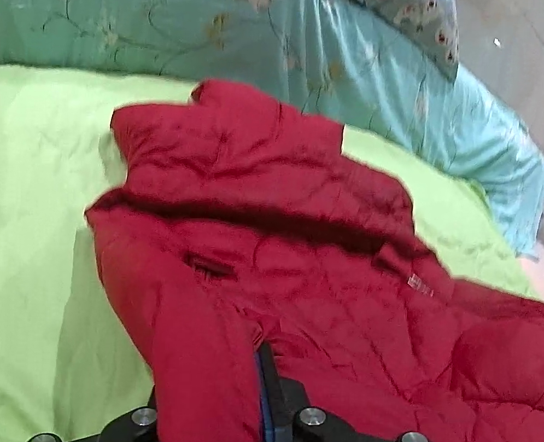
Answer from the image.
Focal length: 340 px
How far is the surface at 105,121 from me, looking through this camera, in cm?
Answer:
Approx. 41.3 cm
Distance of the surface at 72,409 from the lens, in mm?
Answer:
Approx. 174 mm
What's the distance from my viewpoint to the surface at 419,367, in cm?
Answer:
Approx. 29.2 cm
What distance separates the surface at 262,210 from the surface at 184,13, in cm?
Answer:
Approx. 38.4 cm
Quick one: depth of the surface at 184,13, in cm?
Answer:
Approx. 47.2 cm
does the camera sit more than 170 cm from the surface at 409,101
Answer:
No
